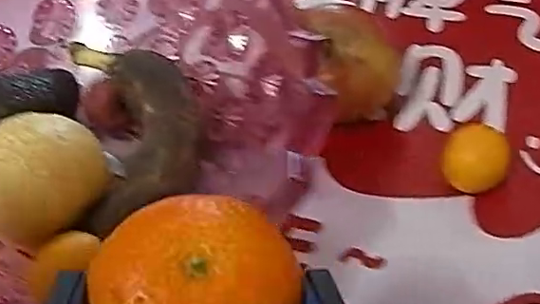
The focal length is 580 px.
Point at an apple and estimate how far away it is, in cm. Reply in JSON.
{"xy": [356, 65], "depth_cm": 27.7}
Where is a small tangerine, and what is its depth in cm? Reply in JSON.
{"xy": [474, 158], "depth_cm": 25.1}
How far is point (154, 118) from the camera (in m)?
0.289
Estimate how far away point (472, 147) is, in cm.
25.3
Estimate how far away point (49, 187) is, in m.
0.242
